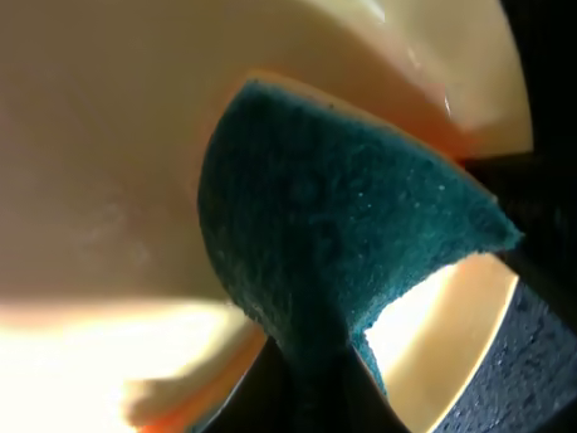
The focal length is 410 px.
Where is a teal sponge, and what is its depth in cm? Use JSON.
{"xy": [338, 210], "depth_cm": 8.3}
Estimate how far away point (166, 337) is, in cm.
10.1
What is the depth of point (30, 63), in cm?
7.0
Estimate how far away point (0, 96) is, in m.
0.070
